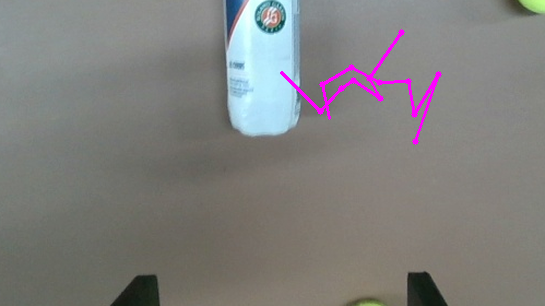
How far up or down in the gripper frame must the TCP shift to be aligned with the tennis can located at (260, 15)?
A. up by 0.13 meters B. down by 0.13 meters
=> A.
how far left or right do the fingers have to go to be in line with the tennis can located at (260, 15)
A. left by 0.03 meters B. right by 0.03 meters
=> A.
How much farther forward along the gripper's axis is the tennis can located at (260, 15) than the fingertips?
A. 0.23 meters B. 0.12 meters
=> A.
